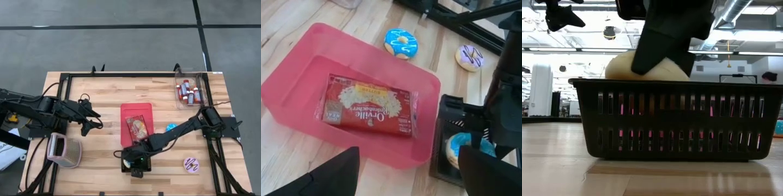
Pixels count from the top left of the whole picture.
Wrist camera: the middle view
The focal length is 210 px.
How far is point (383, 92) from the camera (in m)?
0.406
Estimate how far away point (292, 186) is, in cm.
6.3
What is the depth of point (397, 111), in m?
0.397
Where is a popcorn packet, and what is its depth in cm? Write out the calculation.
Pixel: (369, 110)
Endpoints: (323, 97), (415, 118)
Span in pixels = sqrt((415 - 323)^2 + (118 - 97)^2) = 94 px
Real span: about 17.3 cm
Distance = focal length * real span / span in pixels = 210 * 17.3 / 94 = 38.6 cm
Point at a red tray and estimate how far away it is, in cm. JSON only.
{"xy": [291, 74], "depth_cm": 34.3}
